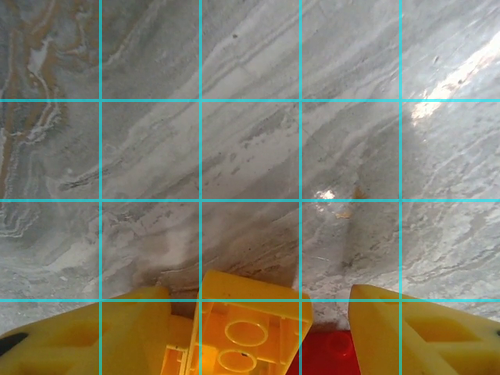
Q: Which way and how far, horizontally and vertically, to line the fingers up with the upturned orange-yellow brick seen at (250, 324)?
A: Left: 0.2 centimeters; down: 0.4 centimeters.
